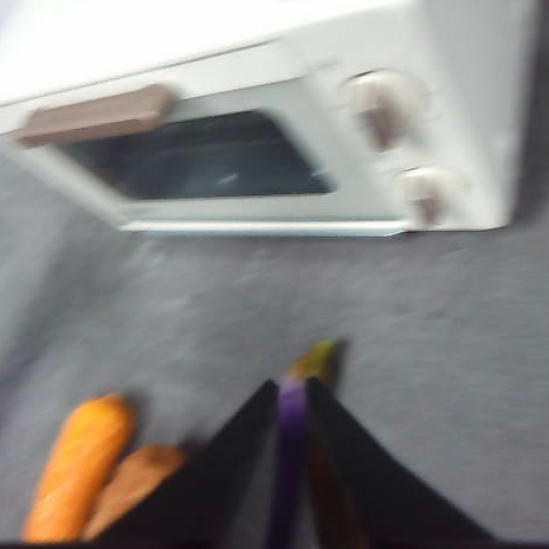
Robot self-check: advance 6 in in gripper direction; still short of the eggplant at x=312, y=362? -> yes
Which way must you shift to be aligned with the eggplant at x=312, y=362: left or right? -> right
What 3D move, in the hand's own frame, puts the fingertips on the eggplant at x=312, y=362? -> right 0.6 in, then down 4.9 in, then forward 8.6 in
